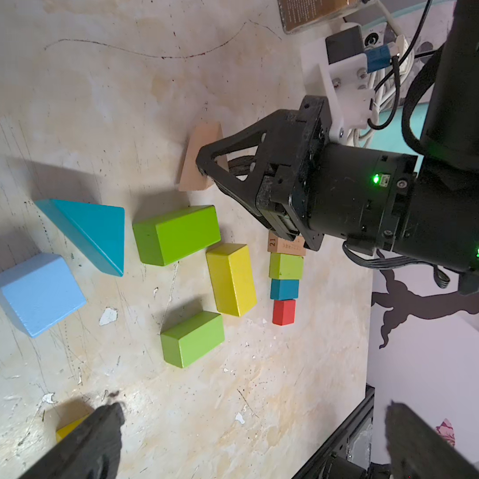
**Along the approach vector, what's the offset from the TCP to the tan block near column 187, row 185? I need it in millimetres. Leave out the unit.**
185

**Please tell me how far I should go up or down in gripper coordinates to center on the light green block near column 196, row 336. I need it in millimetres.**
down by 80

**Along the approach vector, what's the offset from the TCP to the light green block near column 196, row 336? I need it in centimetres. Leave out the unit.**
12.9

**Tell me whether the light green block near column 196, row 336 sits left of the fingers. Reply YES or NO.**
YES.

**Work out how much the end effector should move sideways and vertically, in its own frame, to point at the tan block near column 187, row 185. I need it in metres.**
left by 0.050; up by 0.024

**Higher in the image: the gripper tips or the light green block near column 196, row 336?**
The light green block near column 196, row 336.

